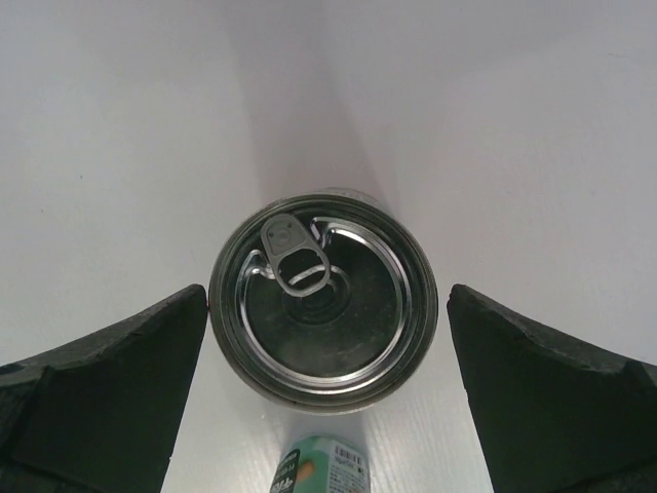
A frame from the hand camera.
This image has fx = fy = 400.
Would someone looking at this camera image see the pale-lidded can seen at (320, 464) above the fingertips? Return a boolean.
False.
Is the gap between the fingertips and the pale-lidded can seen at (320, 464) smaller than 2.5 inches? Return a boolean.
False
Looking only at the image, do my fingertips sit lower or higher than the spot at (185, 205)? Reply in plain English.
The fingertips are lower in the image.
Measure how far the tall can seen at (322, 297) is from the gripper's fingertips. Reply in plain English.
The gap is 0.2 inches.
